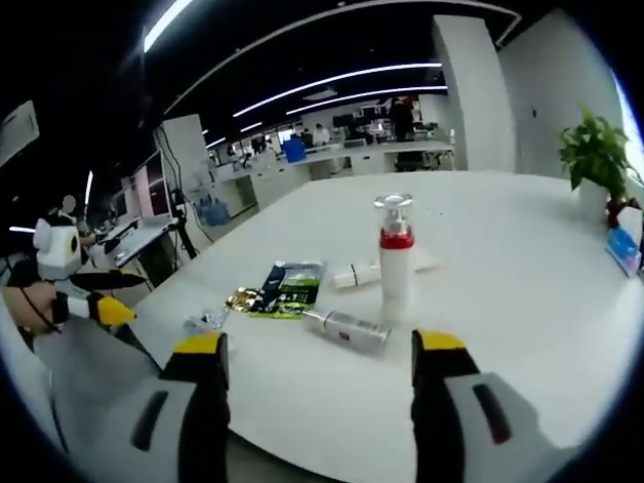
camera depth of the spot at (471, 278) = 0.289 m.
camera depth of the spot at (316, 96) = 4.427 m.
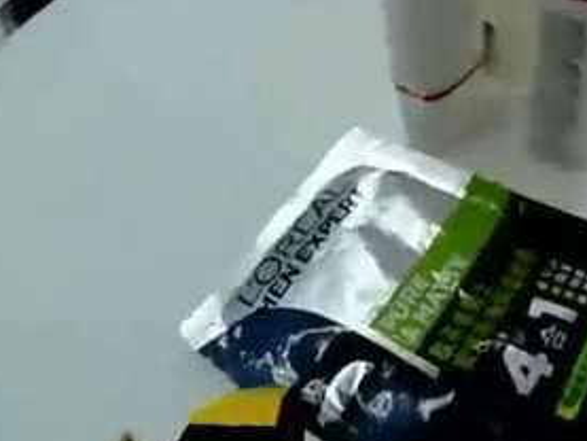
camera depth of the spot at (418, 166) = 0.181 m.
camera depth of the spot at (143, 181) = 0.246 m.
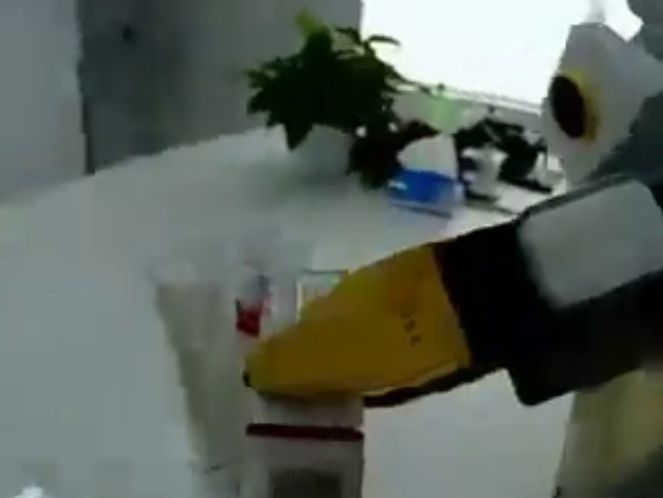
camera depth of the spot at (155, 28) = 2.732 m.
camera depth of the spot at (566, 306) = 0.086 m.
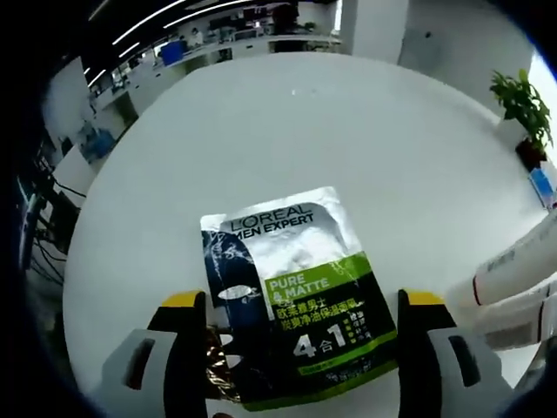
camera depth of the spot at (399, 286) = 0.114 m.
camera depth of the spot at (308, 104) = 0.254 m.
